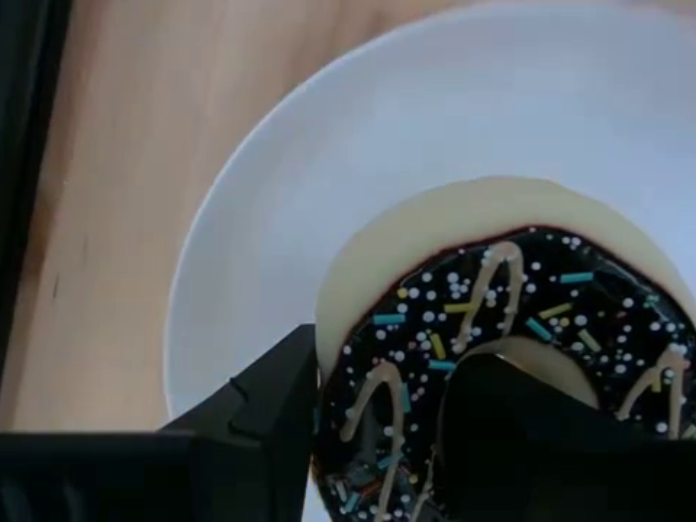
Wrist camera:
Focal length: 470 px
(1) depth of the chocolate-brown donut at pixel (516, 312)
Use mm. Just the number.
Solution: 78
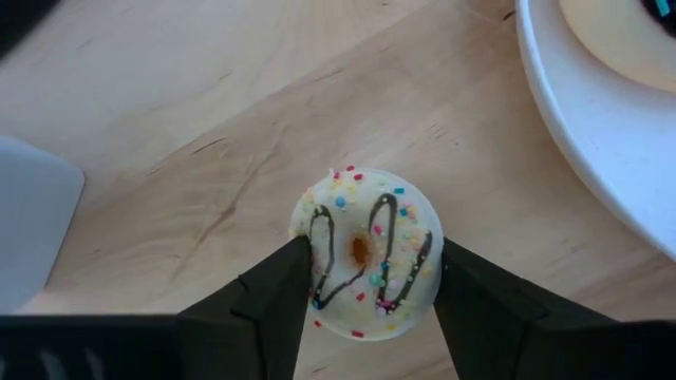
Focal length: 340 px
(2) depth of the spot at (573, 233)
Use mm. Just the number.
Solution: 106
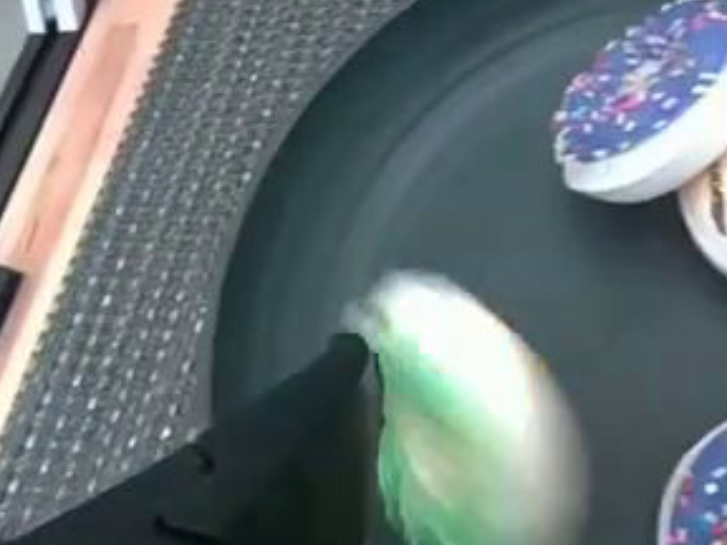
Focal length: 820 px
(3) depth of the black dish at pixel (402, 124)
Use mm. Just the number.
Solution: 187
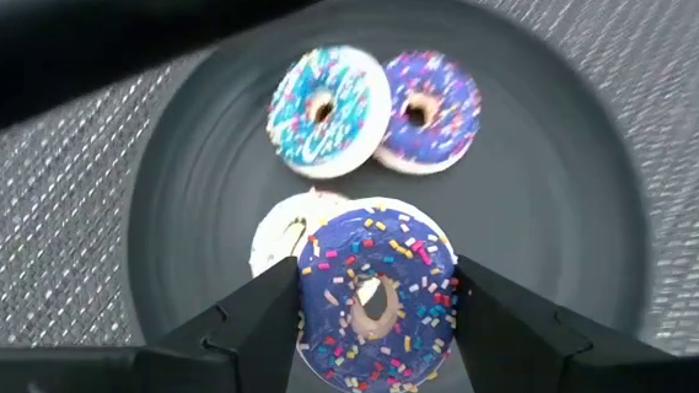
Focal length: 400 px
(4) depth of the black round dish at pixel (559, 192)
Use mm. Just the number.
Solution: 188
